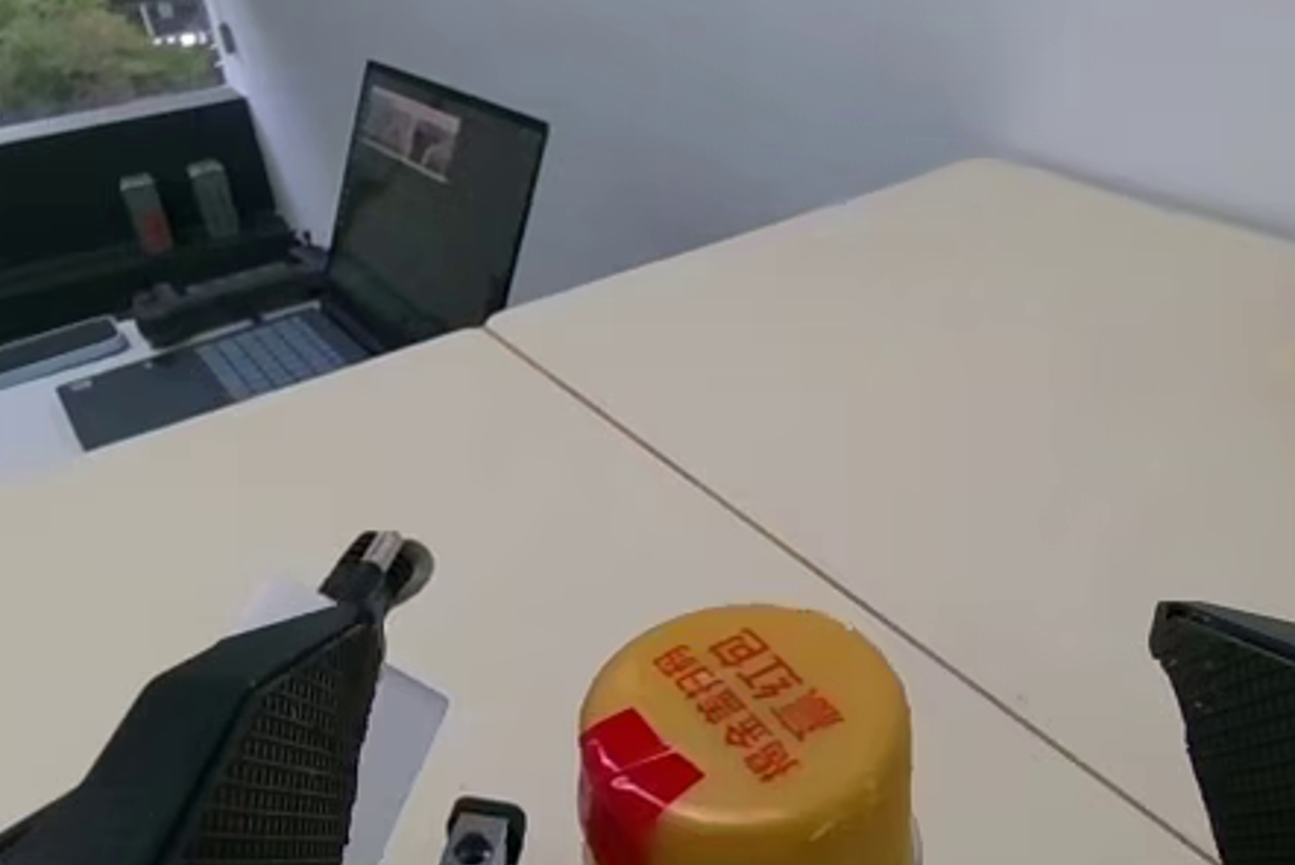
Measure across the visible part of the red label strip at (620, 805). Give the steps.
Physical span ≈ 1.2 cm
Opposite edges: (596, 860), (653, 731)
Span in the image = √((653 − 596)² + (860 − 731)²) = 141 px
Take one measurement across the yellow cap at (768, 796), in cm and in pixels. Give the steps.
Physical span ≈ 2.6 cm
Opposite edges: (581, 801), (909, 793)
Span in the image = √((909 − 581)² + (801 − 793)²) = 328 px
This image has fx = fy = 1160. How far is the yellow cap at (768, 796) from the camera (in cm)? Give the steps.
Depth = focal length × physical span ÷ span in the image = 1160 × 2.6 ÷ 328 = 9.2 cm
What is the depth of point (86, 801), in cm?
6.7
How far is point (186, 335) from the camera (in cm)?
89.3
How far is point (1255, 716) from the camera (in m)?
0.09
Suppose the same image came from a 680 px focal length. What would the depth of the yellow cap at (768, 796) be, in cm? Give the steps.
Depth = focal length × physical span ÷ span in the image = 680 × 2.6 ÷ 328 = 5.4 cm
